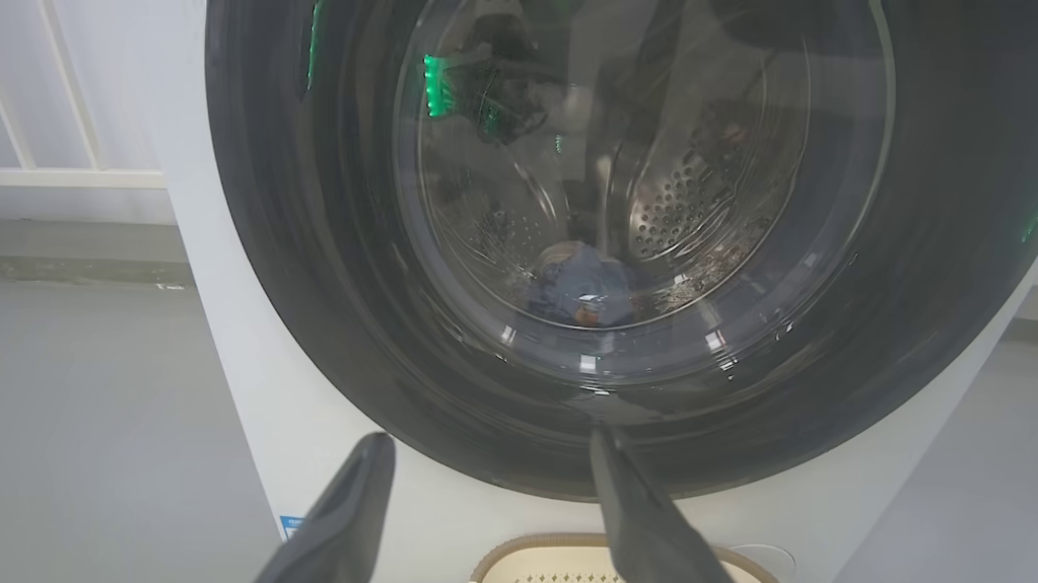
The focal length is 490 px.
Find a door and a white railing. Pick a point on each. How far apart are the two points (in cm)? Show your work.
Door: at (284, 305), depth ~ 30.7 cm
White railing: at (11, 176), depth ~ 111.4 cm
Gap in the image plane ~ 111.3 cm
Depth gap = 111.4 - 30.7 = 80.7 cm
Total distance = sqrt(gap in the image plane**2 + depth gap**2) = sqrt(111.3**2 + 80.7**2) = 137.5 cm
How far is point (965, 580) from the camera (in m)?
0.566
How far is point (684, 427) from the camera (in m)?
0.358
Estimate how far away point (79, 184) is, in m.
1.126
